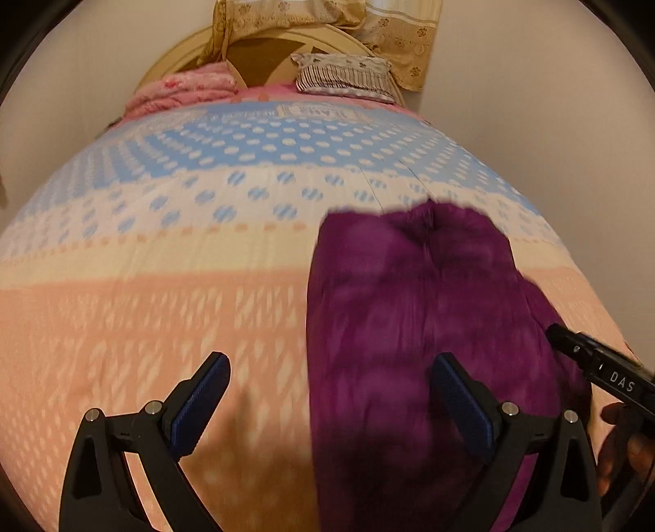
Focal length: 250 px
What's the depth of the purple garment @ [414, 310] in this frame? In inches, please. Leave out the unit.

5.3

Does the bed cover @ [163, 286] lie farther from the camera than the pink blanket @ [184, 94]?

No

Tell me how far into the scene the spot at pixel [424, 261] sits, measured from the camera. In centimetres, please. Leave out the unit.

16.0

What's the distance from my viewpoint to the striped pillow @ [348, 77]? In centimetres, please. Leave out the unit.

104.8

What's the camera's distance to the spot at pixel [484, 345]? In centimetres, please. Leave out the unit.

11.8

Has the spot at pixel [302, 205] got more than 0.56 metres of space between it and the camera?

No

